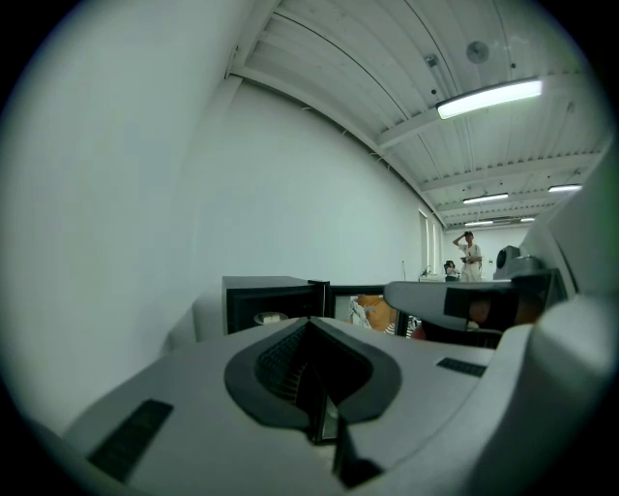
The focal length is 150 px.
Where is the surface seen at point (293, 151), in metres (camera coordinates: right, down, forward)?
(-0.134, -0.797, 1.089)

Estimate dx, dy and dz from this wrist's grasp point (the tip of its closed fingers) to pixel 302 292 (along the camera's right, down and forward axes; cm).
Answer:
(-3.5, 11.2, 41.2)

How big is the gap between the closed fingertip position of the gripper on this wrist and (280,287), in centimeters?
39.0

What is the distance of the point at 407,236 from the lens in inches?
88.09

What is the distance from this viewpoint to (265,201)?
0.95 m

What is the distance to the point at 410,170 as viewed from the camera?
2176 millimetres

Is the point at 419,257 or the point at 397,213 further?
the point at 419,257

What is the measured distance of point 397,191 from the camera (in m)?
2.12

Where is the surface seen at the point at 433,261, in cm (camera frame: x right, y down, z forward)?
(344.5, 38.8, 333.6)

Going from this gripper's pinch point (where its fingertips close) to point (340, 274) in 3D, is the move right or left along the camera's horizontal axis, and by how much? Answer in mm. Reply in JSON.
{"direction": "right", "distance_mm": 277}

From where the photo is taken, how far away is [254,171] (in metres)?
0.91

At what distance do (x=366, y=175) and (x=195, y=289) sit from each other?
1.99 meters

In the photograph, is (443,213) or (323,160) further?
(443,213)

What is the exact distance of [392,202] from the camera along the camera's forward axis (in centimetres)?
197.7

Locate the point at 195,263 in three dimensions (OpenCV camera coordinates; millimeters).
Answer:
(-637, 89, 696)

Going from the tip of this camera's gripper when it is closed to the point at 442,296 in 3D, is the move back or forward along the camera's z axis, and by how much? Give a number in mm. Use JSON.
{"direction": "back", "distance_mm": 29}

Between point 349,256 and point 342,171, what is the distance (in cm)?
87.0

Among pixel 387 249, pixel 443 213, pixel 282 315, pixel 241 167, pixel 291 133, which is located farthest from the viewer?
pixel 443 213

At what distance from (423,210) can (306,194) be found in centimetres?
331.1

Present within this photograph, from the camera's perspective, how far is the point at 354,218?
4.746 ft

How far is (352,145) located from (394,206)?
1087 millimetres

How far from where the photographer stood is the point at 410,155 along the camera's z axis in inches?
71.80

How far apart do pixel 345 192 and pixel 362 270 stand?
0.83 m

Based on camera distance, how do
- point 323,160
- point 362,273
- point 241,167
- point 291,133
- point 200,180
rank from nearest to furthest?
1. point 200,180
2. point 241,167
3. point 291,133
4. point 323,160
5. point 362,273

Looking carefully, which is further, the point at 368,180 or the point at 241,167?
the point at 368,180

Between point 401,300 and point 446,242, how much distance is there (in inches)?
258.66

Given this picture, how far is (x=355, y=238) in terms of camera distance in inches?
56.53
